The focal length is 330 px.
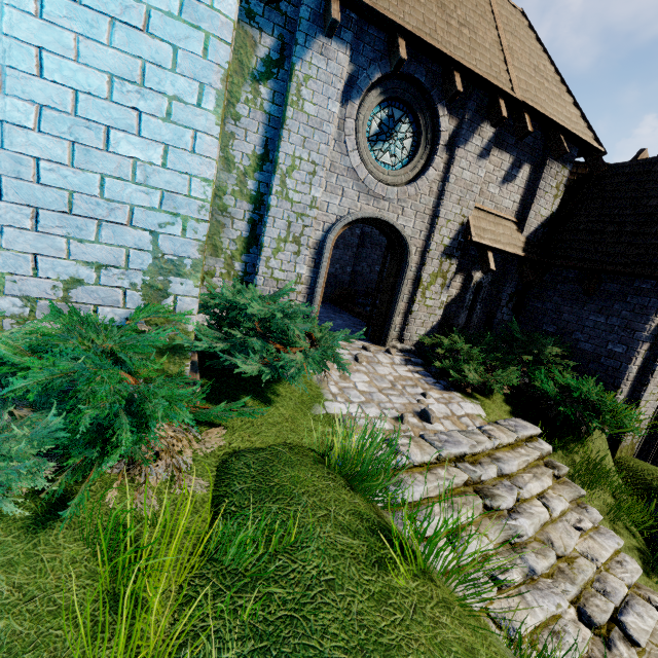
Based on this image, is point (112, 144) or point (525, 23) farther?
point (525, 23)

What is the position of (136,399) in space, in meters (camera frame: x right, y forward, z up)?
(-1.44, 2.46, -0.53)

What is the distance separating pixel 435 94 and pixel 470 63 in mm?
838

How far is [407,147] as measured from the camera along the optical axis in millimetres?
7133

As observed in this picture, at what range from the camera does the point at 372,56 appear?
20.0 feet

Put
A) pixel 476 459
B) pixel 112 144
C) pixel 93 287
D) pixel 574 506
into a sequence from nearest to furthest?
pixel 112 144 → pixel 93 287 → pixel 476 459 → pixel 574 506

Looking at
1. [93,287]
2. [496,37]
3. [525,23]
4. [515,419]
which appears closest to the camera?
[93,287]

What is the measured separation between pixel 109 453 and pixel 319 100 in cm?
622

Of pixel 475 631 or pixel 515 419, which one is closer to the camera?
pixel 475 631

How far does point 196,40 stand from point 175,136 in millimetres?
781

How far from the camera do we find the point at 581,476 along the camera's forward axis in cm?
604

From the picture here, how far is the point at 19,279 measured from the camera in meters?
2.78

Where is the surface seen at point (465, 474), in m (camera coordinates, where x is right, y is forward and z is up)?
(1.86, 4.49, -1.99)

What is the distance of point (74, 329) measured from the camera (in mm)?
2465

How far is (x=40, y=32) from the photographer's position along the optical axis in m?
2.42

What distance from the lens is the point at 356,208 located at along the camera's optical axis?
22.4 feet

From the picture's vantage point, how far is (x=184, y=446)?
3004 millimetres

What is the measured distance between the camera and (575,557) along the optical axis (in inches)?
179

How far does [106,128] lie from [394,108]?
19.4 ft

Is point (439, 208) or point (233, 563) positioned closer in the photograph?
point (233, 563)

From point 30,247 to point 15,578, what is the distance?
2394mm

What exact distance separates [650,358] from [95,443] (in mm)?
10345

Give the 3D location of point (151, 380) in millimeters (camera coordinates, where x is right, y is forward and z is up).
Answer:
(-1852, 3436, -542)
